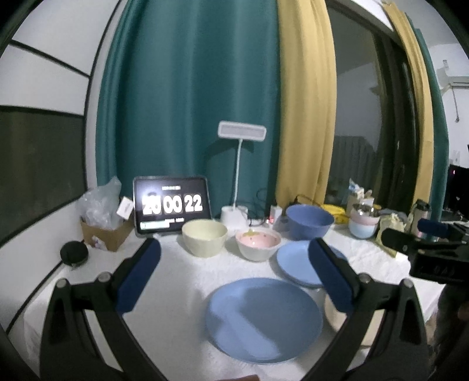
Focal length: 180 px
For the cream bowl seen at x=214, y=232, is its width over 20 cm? no
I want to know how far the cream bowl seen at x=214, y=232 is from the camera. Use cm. approx. 50.0 cm
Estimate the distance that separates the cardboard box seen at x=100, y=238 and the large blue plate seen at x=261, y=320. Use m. approx. 0.422 m
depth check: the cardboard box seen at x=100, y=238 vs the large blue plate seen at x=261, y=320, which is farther the cardboard box
